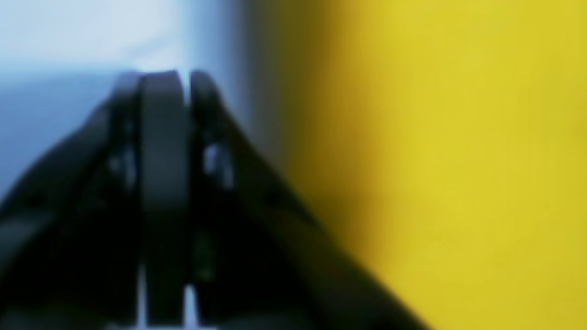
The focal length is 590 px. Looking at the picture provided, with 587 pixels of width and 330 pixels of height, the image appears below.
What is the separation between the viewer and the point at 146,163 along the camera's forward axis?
0.09 m

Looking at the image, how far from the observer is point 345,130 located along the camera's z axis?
0.13m

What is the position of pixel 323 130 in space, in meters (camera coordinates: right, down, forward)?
(0.005, -0.007, 0.128)

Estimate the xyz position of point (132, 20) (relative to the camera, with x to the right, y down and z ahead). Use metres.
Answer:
(-0.032, -0.029, 0.113)

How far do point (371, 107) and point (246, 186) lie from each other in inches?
2.01

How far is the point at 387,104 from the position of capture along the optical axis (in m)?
0.13

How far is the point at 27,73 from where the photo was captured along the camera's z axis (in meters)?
0.11

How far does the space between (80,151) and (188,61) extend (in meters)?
0.04

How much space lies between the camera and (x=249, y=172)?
9.3 cm

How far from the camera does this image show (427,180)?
13.8cm

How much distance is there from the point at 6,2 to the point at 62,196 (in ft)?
0.16

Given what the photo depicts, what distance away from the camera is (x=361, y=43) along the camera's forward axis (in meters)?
0.13

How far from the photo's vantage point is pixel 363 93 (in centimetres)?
13.2

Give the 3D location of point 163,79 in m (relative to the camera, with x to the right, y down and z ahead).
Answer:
(-0.025, -0.017, 0.112)

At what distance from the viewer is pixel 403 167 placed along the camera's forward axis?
13.5 cm

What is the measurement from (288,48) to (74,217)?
63 millimetres
